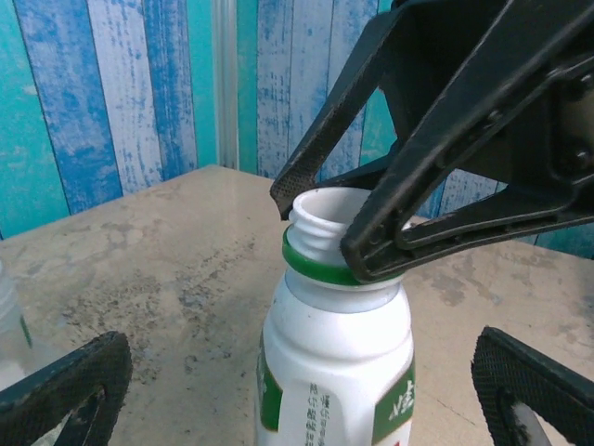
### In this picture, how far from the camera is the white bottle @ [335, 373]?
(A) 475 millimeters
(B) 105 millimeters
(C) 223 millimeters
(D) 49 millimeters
B

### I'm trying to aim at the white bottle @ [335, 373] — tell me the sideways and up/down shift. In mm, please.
10 millimeters to the right, 13 millimeters down

